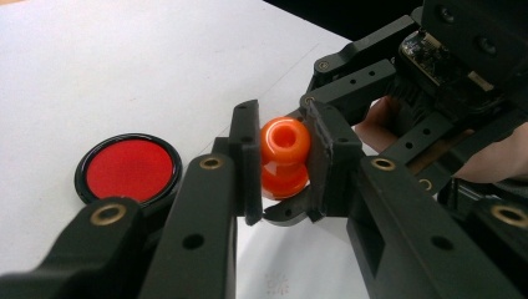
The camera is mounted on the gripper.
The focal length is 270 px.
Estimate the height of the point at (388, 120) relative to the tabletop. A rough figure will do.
8 cm

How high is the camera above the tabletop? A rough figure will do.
18 cm

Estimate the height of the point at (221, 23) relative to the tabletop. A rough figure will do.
0 cm

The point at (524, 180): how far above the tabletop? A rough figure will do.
7 cm

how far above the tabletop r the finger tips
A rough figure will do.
11 cm

